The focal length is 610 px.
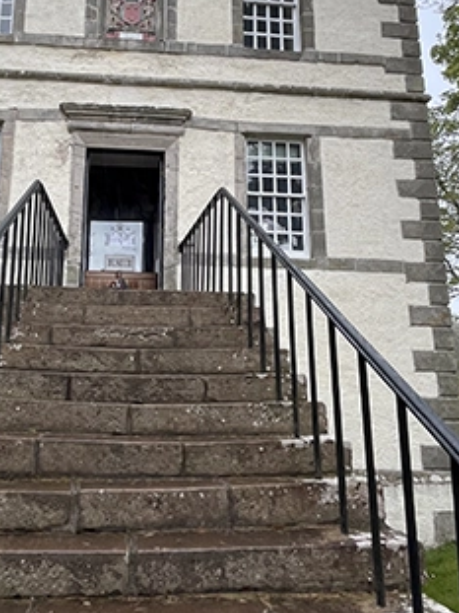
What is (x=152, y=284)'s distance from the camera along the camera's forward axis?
9.50m

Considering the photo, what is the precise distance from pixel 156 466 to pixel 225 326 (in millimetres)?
1788

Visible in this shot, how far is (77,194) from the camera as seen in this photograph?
25.4ft

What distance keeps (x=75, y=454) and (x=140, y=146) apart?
18.2 feet

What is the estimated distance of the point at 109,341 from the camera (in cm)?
454

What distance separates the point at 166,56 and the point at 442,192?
9.03m

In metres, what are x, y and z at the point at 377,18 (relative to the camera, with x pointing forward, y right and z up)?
(8.96, 2.18, 4.30)

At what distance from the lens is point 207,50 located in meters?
8.36

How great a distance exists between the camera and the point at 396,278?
8299mm

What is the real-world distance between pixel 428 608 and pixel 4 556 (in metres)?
1.67

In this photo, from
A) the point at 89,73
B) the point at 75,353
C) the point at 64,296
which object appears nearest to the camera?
the point at 75,353

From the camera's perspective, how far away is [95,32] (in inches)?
316

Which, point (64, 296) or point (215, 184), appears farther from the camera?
point (215, 184)

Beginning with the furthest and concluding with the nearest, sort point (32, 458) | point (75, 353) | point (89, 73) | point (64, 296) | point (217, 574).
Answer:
1. point (89, 73)
2. point (64, 296)
3. point (75, 353)
4. point (32, 458)
5. point (217, 574)

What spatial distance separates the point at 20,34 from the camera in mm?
7801

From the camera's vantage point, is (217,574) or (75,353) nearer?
(217,574)

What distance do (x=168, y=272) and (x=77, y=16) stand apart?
389 cm

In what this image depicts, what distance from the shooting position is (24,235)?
16.9 feet

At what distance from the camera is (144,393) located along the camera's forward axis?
13.0 feet

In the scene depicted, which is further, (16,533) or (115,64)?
(115,64)

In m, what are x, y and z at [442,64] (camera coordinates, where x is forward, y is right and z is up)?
(14.60, 5.00, 5.80)

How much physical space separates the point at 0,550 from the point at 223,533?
997 mm

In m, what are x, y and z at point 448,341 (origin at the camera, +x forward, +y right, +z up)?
(8.27, 2.73, -0.40)
